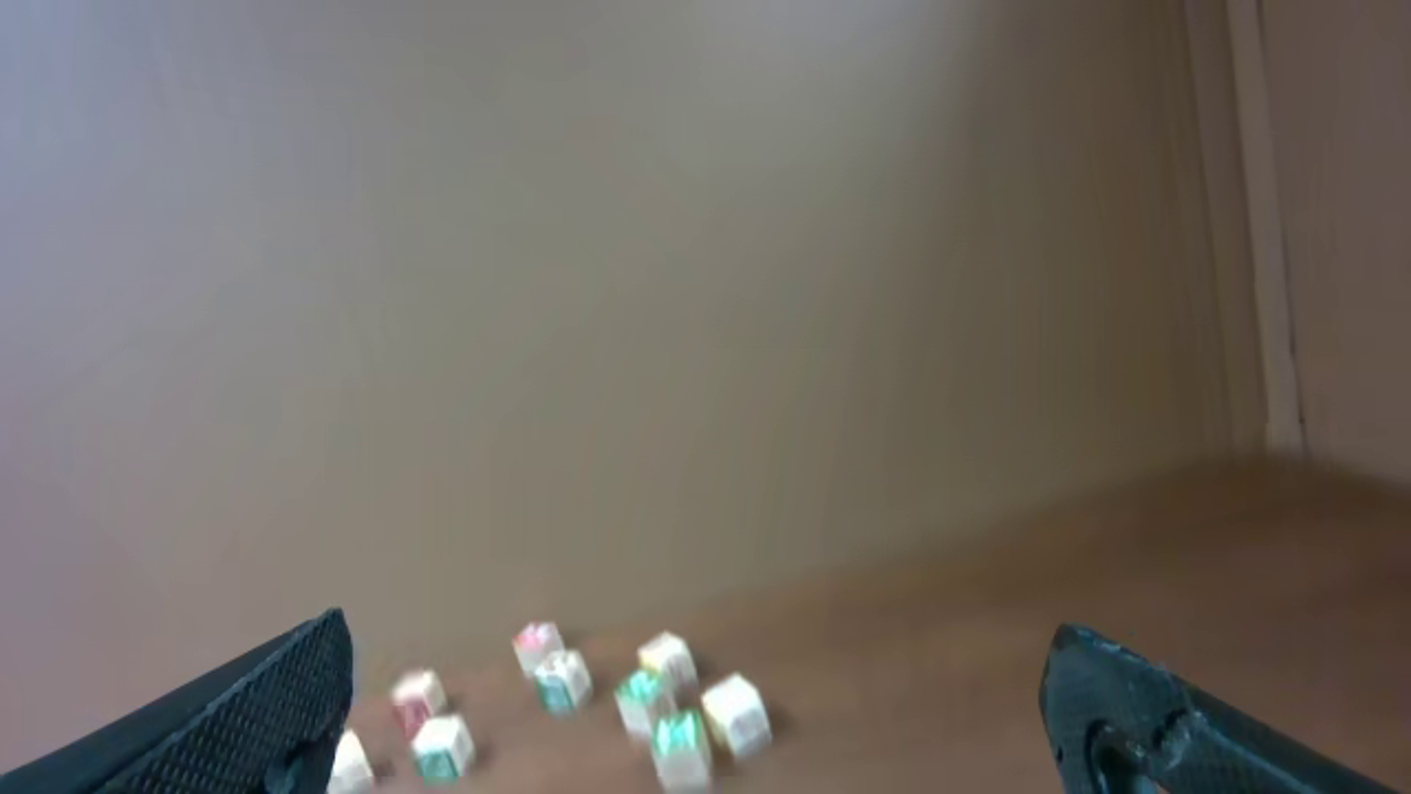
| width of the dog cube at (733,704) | 4 cm |
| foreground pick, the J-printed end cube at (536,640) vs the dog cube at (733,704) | the dog cube |
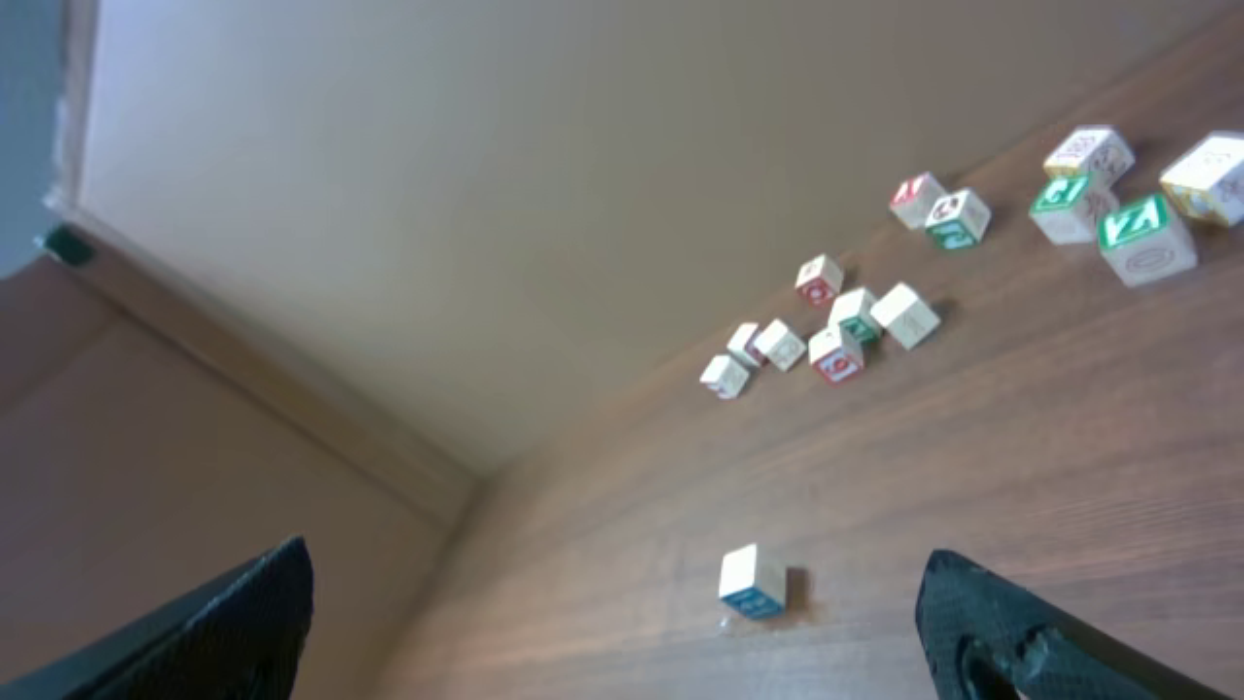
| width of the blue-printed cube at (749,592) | 4 cm |
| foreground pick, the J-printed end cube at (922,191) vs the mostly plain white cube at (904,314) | the mostly plain white cube |
